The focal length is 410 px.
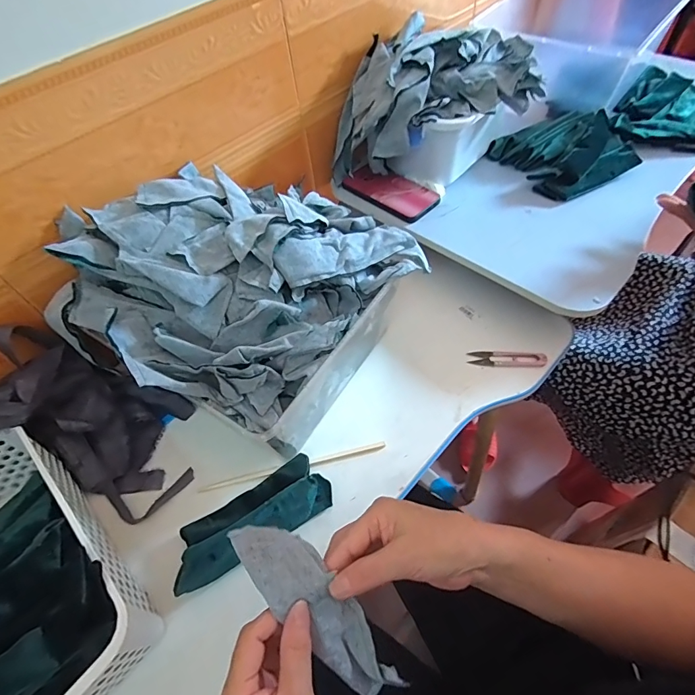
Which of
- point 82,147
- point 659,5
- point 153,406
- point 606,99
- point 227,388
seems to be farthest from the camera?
point 659,5

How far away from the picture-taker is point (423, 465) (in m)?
0.499

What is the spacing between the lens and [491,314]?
24.34 inches

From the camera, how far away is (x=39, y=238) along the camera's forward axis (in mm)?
472

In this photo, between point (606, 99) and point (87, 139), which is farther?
point (606, 99)

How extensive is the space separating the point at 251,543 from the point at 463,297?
463 millimetres

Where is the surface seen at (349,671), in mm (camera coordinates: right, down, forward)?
(1, 239, 304)

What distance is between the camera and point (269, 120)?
23.88 inches

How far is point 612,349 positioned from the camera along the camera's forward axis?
752 mm

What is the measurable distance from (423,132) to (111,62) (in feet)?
1.358

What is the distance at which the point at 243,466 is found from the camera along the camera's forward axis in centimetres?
51.6

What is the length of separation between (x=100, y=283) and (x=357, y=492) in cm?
37.7

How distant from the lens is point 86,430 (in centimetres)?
49.4

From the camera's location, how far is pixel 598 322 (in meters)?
0.860

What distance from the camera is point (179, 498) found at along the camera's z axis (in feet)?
1.634

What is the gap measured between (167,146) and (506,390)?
540mm

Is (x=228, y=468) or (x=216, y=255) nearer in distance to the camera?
(x=216, y=255)

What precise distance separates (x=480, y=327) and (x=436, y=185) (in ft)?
0.860

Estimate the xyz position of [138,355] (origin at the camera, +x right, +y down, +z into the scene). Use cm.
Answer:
(-21.5, 0.8, 42.2)

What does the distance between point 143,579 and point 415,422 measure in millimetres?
356

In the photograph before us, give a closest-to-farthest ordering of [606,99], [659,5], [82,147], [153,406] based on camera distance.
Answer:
[82,147]
[153,406]
[606,99]
[659,5]

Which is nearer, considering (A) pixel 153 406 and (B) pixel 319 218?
(B) pixel 319 218

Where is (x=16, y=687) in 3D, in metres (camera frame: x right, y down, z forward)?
(-0.270, 0.277, 0.336)
